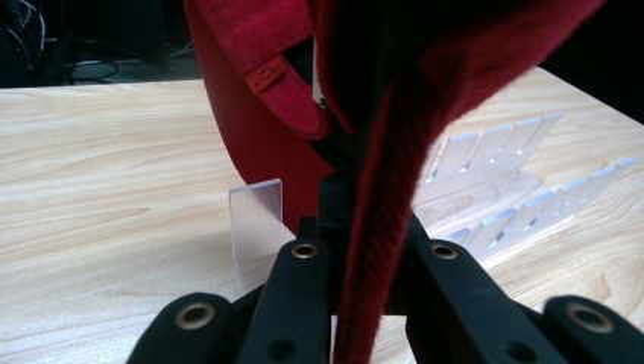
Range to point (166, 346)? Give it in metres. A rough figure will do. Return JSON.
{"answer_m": 0.05}

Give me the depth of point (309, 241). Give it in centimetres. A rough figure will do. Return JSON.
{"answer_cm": 8}

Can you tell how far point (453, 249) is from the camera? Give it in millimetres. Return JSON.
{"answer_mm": 77}

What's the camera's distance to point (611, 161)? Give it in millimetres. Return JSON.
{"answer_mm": 579}

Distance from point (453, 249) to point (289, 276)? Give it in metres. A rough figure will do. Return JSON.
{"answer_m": 0.04}

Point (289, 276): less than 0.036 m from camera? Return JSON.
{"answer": false}

